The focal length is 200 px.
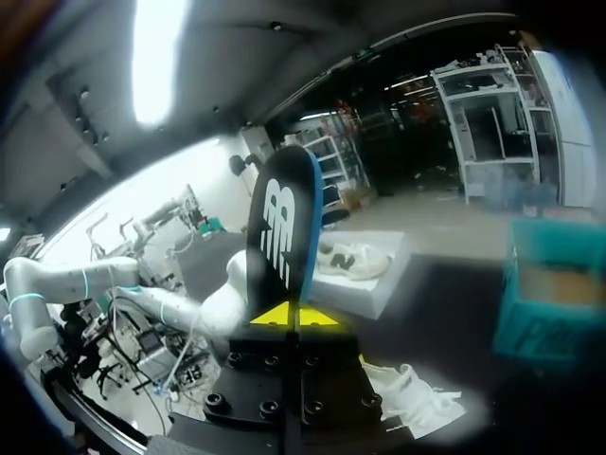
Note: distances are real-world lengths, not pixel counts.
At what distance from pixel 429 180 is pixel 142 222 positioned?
4.43 meters

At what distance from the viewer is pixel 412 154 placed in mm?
3569

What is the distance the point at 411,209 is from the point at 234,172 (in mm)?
3908

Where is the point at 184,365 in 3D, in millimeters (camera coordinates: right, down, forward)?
(-1086, 1303, 1371)

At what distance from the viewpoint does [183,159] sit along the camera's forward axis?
12.848 ft

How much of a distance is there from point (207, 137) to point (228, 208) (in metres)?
1.86

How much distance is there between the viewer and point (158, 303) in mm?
425

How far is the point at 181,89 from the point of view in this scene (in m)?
2.51

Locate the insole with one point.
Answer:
(283, 228)

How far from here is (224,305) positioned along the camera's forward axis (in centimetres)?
38.1

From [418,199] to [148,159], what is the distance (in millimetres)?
5503

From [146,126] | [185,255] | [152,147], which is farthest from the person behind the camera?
[152,147]

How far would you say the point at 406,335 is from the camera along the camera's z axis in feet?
1.19

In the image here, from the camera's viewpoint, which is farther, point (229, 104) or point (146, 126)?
point (229, 104)

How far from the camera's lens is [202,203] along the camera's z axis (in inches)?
165.90

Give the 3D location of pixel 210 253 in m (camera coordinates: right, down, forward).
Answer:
(-0.786, 0.214, 1.701)

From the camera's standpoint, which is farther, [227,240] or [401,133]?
[401,133]

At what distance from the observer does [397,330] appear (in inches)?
15.30
